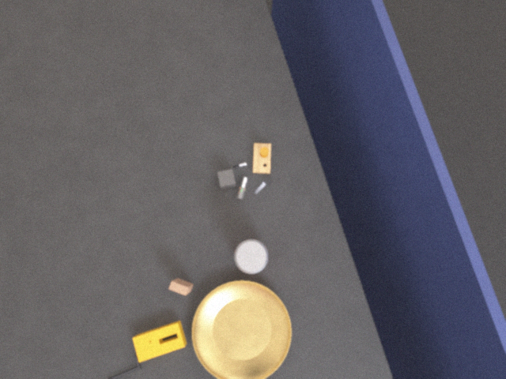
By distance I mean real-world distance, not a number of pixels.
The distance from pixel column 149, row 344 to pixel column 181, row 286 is 15 centimetres.
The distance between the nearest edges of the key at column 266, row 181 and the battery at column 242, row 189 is 2 centimetres.
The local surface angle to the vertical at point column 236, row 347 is 90 degrees.
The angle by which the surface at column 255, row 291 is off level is 28 degrees.
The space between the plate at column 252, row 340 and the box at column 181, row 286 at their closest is 3 centimetres.
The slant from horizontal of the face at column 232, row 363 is 22 degrees.
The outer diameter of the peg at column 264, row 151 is 2 centimetres.
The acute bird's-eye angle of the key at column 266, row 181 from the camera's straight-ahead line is 32 degrees.
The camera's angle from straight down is 8 degrees.
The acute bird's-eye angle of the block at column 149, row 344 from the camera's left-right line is 18 degrees.
